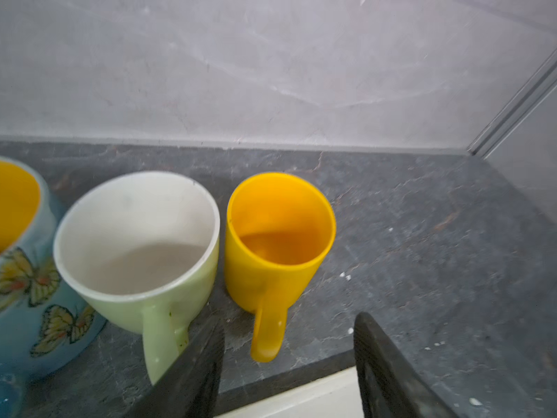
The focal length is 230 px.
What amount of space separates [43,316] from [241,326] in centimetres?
12.9

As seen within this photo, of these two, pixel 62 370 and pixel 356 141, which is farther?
pixel 356 141

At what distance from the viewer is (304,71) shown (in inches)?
13.08

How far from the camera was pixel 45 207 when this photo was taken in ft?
0.41

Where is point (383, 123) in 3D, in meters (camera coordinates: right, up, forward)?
(0.204, 0.156, 0.437)

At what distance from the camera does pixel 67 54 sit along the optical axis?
0.27m

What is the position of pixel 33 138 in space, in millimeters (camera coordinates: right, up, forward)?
(-299, 82, 299)

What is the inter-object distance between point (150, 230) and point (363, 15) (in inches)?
13.75

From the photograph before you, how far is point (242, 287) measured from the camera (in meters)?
0.18

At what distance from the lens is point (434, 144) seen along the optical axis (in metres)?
0.52

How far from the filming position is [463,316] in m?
0.26

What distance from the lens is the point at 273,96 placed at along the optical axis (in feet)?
1.15

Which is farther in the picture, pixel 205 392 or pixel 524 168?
pixel 524 168

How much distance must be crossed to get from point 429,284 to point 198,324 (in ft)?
0.86

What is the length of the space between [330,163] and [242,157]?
14.5 cm

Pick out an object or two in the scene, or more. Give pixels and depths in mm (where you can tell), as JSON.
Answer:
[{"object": "counter", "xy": [444, 253], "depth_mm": 314}, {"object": "blue butterfly mug", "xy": [10, 289]}, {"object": "yellow mug", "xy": [278, 235]}, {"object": "pale green mug", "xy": [137, 235], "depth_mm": 183}]

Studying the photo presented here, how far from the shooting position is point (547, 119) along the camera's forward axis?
0.44m

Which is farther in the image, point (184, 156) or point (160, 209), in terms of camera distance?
point (184, 156)
